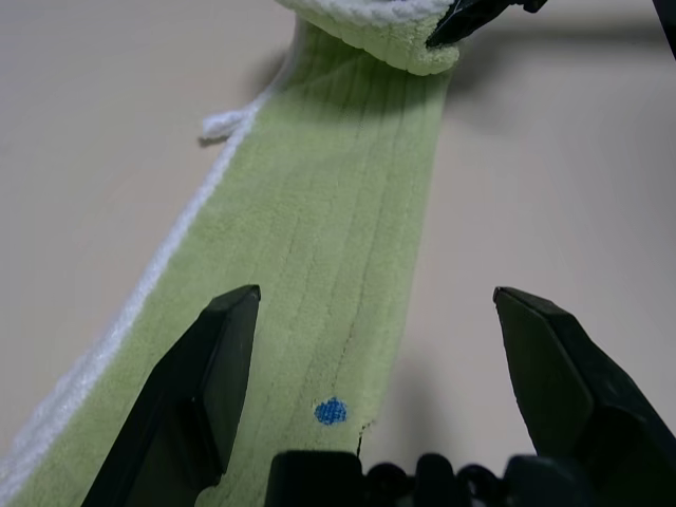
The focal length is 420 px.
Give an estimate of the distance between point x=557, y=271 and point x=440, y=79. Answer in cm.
About 16.6 centimeters.
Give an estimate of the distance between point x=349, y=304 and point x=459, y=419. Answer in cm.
About 6.9 centimeters.
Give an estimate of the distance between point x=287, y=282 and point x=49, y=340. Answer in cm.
About 11.2 centimeters.
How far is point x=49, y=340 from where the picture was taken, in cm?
About 18.9 centimeters.
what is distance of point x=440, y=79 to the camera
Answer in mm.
About 302 millimeters.
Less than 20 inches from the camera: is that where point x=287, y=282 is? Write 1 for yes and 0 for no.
1
